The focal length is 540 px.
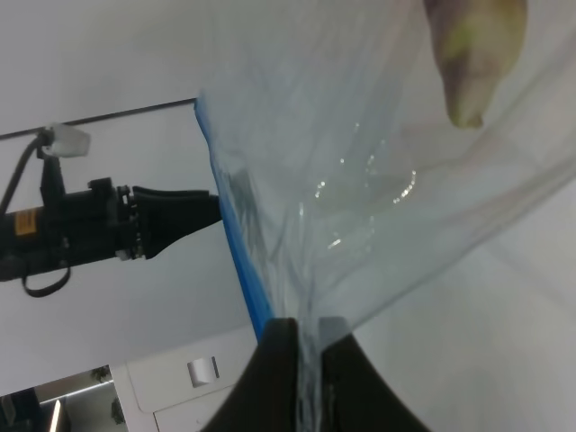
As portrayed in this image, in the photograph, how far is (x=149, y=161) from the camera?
0.809m

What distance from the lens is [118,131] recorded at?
0.780 meters

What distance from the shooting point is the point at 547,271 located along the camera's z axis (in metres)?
0.265

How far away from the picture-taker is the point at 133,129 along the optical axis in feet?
2.570

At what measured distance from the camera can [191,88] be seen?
2.530 feet

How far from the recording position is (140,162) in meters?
0.806

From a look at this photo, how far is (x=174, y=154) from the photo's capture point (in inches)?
32.05
